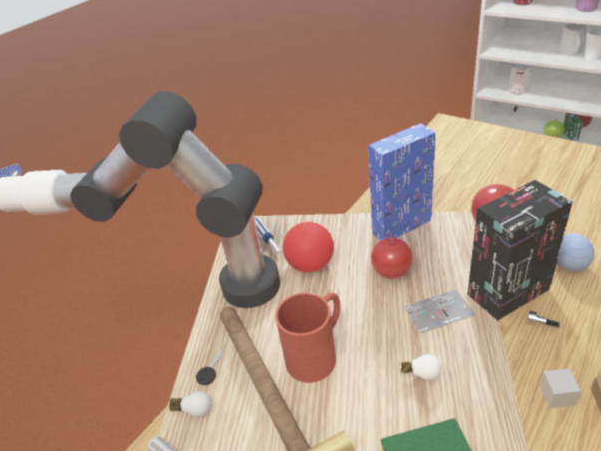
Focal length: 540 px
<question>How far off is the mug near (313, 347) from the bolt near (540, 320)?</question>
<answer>around 31.7 centimetres</answer>
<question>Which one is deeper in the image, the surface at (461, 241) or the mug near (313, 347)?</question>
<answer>the surface at (461, 241)</answer>
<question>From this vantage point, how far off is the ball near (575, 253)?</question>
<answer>around 76.5 centimetres</answer>
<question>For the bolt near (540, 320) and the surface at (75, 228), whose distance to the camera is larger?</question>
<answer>the surface at (75, 228)</answer>
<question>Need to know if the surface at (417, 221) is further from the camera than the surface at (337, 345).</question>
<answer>yes</answer>
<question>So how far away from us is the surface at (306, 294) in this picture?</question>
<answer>around 69.5 centimetres</answer>
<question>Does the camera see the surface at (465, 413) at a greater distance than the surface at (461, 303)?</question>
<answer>no</answer>
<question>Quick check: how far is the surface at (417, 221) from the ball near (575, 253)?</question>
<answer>around 24.7 centimetres</answer>
